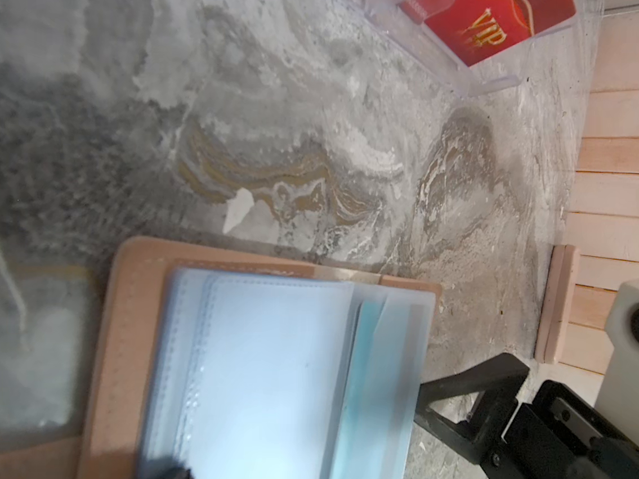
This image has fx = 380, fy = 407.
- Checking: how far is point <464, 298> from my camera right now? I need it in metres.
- Approximately 0.254 m
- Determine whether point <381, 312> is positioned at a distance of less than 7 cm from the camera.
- Nope
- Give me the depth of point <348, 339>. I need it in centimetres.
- Approximately 14.1 cm
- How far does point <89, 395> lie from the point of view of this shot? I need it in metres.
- Approximately 0.089 m
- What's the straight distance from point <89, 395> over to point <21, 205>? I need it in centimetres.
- Approximately 4.0 cm
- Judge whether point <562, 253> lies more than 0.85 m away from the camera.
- Nope
